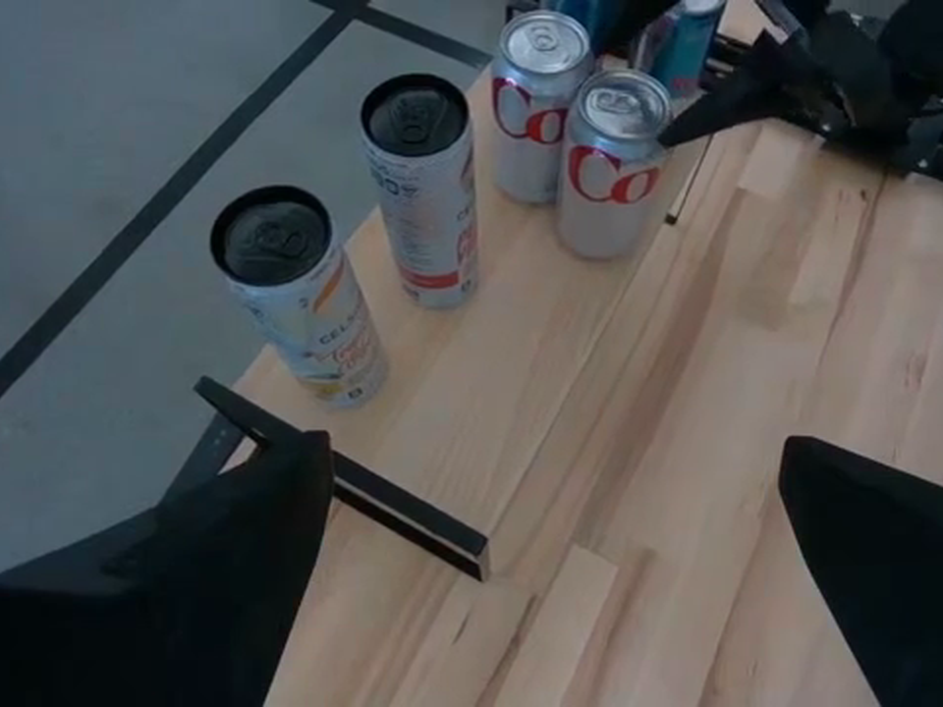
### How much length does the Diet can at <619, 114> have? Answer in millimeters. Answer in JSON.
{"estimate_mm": 127}

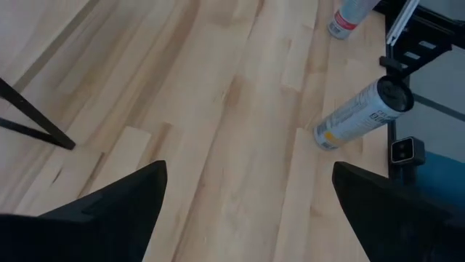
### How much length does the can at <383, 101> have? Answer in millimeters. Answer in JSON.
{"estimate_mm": 159}

